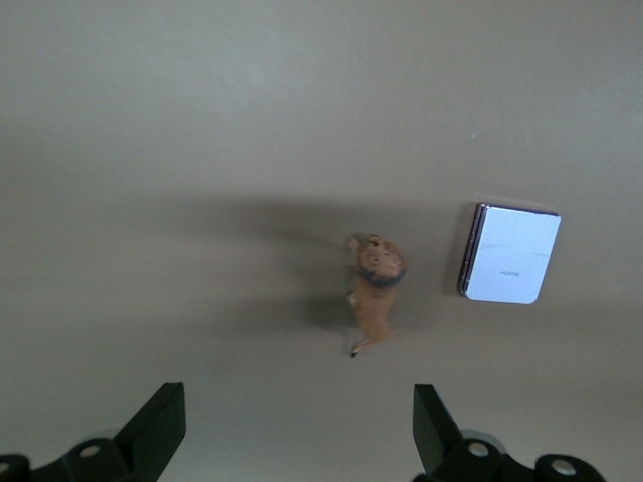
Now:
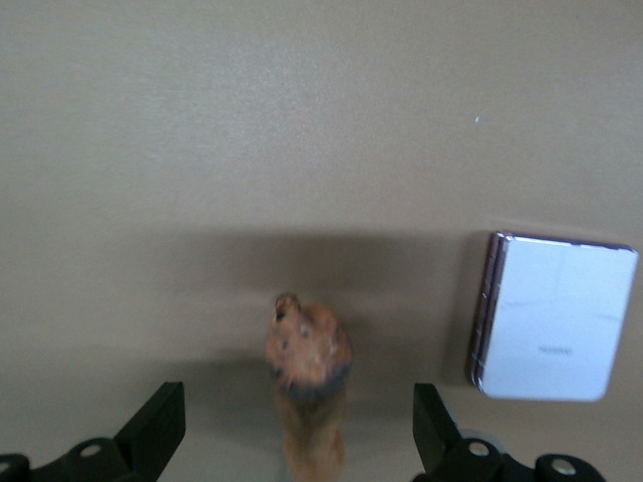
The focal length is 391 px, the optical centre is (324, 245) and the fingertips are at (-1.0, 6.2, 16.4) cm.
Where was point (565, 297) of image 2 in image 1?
[517, 243]
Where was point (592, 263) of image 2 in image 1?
[534, 223]
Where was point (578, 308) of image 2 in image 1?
[524, 249]
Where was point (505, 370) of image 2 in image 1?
[480, 284]
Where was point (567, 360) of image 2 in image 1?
[516, 280]
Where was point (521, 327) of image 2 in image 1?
[491, 260]
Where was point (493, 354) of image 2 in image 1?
[474, 275]
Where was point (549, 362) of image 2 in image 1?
[505, 280]
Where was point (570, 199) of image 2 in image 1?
[525, 184]
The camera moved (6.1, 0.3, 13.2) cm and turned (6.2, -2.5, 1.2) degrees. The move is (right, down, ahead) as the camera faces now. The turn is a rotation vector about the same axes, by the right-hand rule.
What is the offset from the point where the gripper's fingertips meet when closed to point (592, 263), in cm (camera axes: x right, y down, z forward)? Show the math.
In image 1: (534, 223)
Lens distortion: small
Corrected for the turn = (534, 223) rotated by (-6.2, 2.5, -1.2) degrees = (556, 261)
Parallax in x = 556 - 592 = -36 px
Pixels from centre = 556 - 324 = 232 px
Depth = (focal length * move right - pixels from centre * move ahead) / parallax = (391 * 6.1 - 232 * 13.2) / (-36) = (2385.1 - 3062.4) / (-36) = -677.3 / (-36) = 18.8 cm
Right of the camera: about 13.0 cm
Down from the camera: about 0.9 cm
Offset = (right, down, depth) - fingertips = (13.0, 0.9, 18.8) - (-1.0, 6.2, 16.4) = (14.0, -5.3, 2.4) cm
Between the fingers? no
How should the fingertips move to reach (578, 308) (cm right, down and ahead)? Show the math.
In image 1: (524, 249)
Lens distortion: small
Corrected for the turn = (524, 249) rotated by (-6.2, 2.5, -1.2) degrees = (548, 288)
Parallax in x = 548 - 578 = -30 px
Pixels from centre = 548 - 324 = 224 px
Depth = (focal length * move right - pixels from centre * move ahead) / parallax = (391 * 6.1 - 224 * 13.2) / (-30) = (2385.1 - 2956.8) / (-30) = -571.7 / (-30) = 19.1 cm
Right of the camera: about 12.6 cm
Down from the camera: about 3.1 cm
Offset = (right, down, depth) - fingertips = (12.6, 3.1, 19.1) - (-1.0, 6.2, 16.4) = (13.6, -3.1, 2.7) cm
Between the fingers? no
